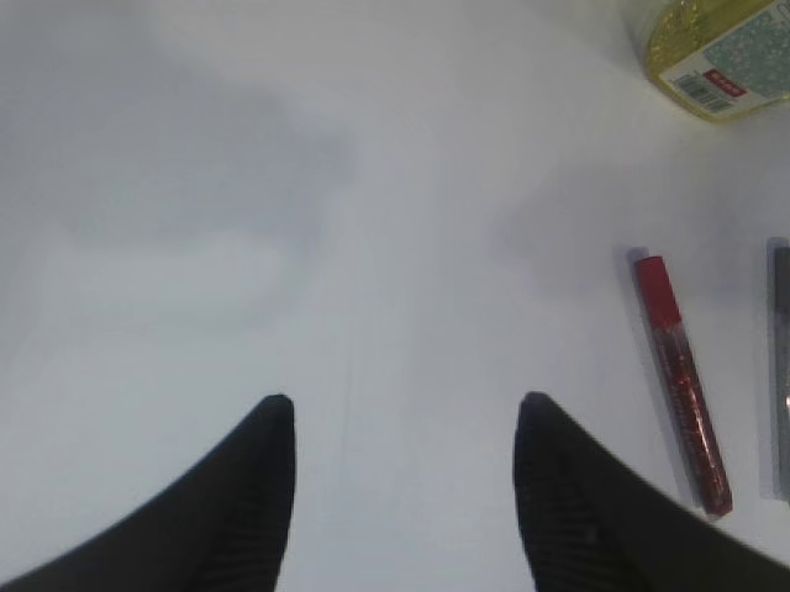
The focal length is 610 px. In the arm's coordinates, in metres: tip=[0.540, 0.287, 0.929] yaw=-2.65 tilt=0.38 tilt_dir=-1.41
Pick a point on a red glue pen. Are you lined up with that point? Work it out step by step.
Red glue pen: pixel (680, 378)
Where the gripper would land: (356, 339)
Offset right in the image ≈ 0.150 m
Offset up in the image ≈ -0.017 m
Image right, in the arm's axes = (cos(yaw), sin(yaw)) = (cos(-2.65), sin(-2.65)) = (-0.882, -0.472)
Image up, in the arm's axes = (-sin(yaw), cos(yaw)) = (0.472, -0.882)
Move = offset right * image right + offset up * image up = 0.150 * (-0.882, -0.472) + (-0.017) * (0.472, -0.882) = (-0.140, -0.056) m
Goal = tip + move = (0.540, 0.287) + (-0.140, -0.056) = (0.400, 0.231) m
Length of the move = sqrt((-0.140)^2 + (-0.056)^2) = 0.151 m
Lined up (within 0.02 m)? 0.151 >= 0.02, so no
